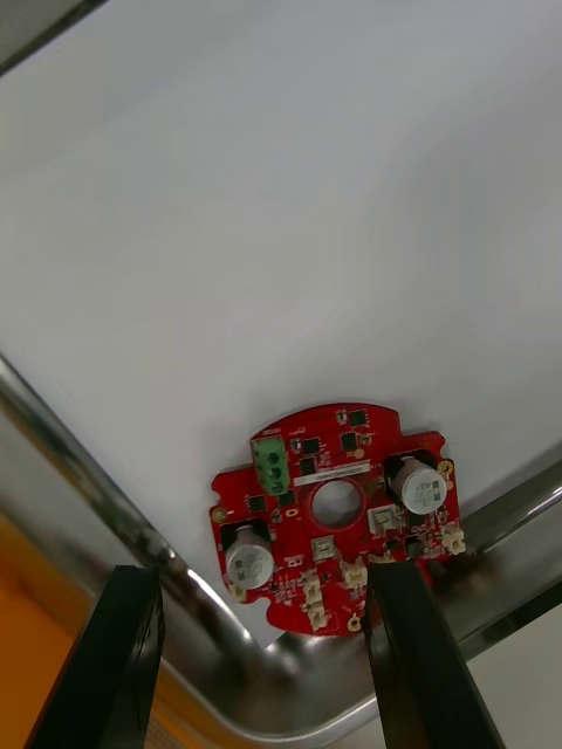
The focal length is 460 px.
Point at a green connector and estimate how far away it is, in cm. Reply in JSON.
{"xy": [269, 459], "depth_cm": 15.6}
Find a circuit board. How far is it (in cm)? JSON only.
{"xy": [272, 521], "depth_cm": 16.4}
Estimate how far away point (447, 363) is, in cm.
16.3
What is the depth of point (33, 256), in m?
0.138
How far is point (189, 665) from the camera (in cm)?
16.2
